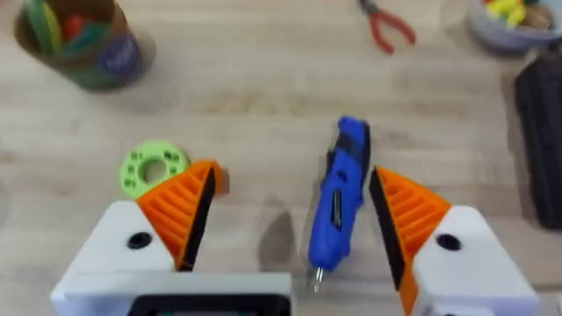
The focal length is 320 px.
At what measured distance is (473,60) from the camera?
0.498m

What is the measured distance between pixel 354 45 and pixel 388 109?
125 millimetres

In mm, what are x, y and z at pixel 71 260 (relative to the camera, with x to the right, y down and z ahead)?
(-271, 136, 406)

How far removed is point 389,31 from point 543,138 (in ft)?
0.877

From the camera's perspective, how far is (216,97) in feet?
1.592

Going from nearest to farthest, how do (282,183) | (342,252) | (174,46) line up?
(342,252) → (282,183) → (174,46)

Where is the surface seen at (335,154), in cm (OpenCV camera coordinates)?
(6.4, 0.2, 41.2)

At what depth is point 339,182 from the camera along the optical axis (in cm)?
38.9

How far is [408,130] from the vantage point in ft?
1.496

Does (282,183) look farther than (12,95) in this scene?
No

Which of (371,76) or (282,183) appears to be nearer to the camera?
(282,183)

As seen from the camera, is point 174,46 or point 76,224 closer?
point 76,224

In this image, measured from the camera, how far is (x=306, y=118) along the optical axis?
46.8cm

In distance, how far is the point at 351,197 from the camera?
384 millimetres

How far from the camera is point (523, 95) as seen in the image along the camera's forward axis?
1.470ft

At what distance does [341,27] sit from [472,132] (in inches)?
10.26

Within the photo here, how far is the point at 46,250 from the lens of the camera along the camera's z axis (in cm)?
41.1

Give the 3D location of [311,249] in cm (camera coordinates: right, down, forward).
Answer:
(3.0, 11.1, 36.7)

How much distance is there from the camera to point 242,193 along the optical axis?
43.0cm

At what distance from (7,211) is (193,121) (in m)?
0.273

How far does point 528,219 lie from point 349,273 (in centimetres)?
23.9

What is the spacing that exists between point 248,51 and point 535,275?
493mm

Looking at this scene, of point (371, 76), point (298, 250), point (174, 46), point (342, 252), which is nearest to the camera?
point (342, 252)
